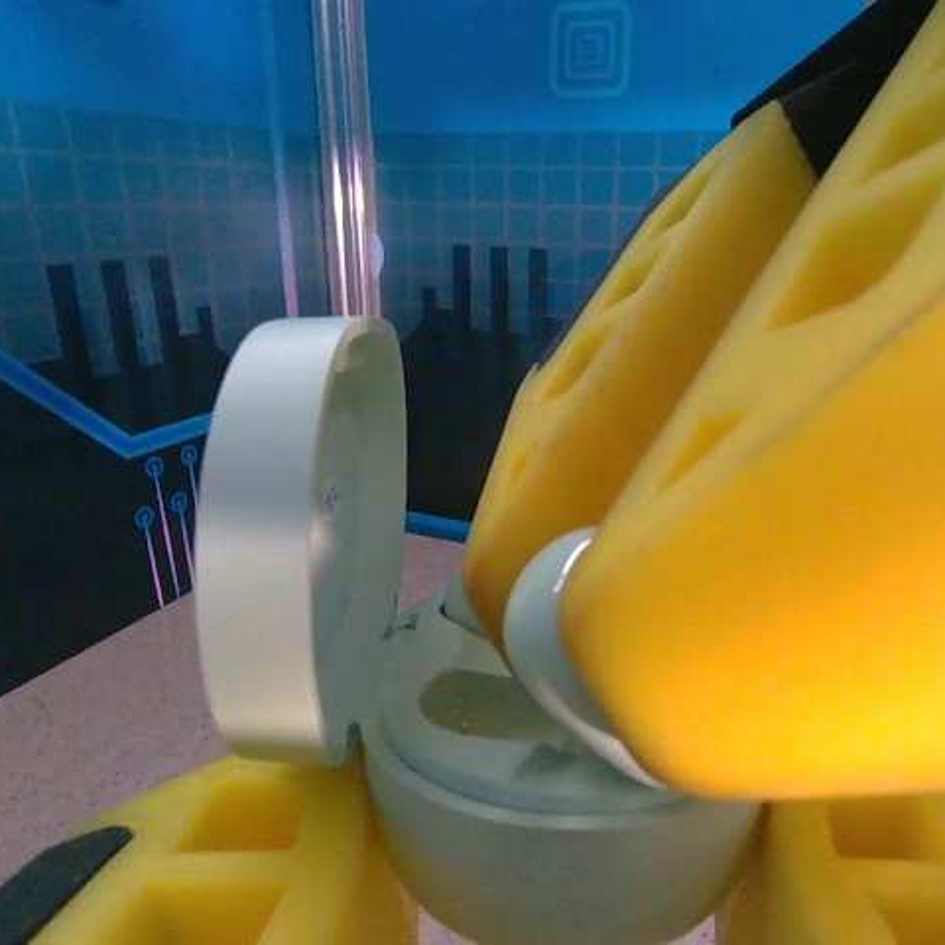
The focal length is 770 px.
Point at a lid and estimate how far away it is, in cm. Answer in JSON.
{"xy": [302, 497], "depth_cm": 5.2}
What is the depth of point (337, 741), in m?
0.065
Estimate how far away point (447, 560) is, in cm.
77.2
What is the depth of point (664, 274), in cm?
7.0
